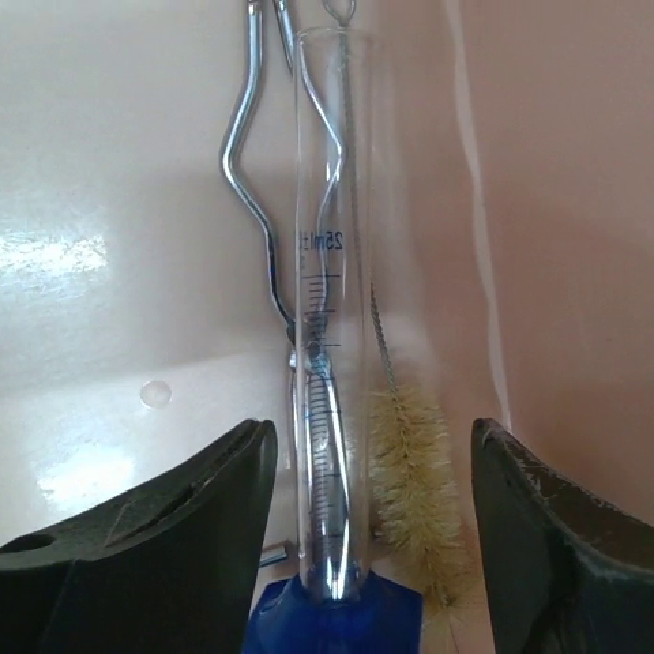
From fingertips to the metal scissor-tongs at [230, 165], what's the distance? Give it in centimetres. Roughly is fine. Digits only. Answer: 8
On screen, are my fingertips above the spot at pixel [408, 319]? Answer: no
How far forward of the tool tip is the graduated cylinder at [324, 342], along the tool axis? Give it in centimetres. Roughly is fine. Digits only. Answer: 3
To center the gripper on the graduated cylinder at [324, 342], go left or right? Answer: left
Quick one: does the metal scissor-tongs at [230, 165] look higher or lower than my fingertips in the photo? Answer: higher
